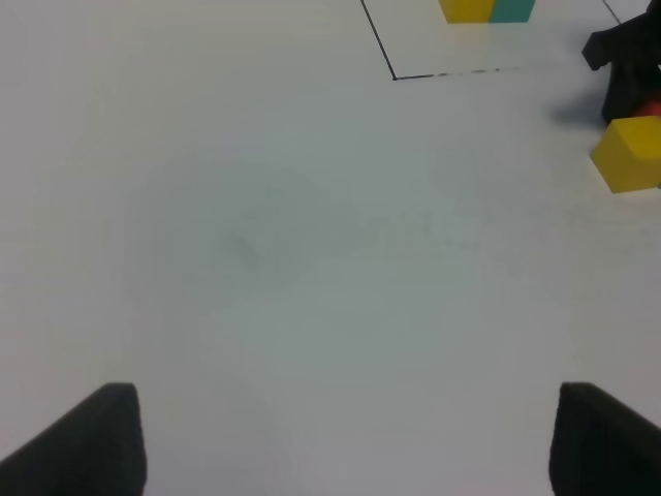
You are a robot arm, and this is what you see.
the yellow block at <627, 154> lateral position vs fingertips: Right 20.1 centimeters
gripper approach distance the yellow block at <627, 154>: 32.7 centimeters
